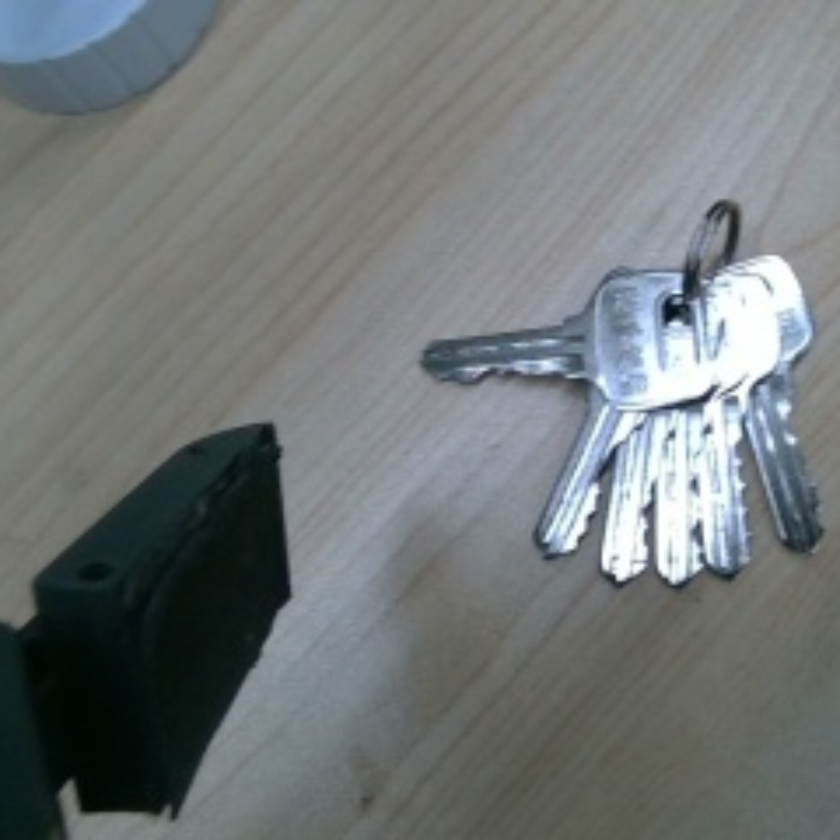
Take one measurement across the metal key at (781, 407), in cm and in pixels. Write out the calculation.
Real size ~ 5.1 cm
Edge pixels: (776, 256), (786, 543)
Apparent size = sqrt((786 - 776)**2 + (543 - 256)**2) = 287 px
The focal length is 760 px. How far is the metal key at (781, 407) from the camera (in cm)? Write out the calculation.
Depth = focal length * real size / apparent size = 760 * 5.1 / 287 = 13.5 cm
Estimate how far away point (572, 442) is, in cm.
13.5
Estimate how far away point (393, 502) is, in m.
0.136
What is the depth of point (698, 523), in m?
0.129
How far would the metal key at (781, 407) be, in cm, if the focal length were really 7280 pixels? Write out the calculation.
Depth = focal length * real size / apparent size = 7280 * 5.1 / 287 = 129.4 cm
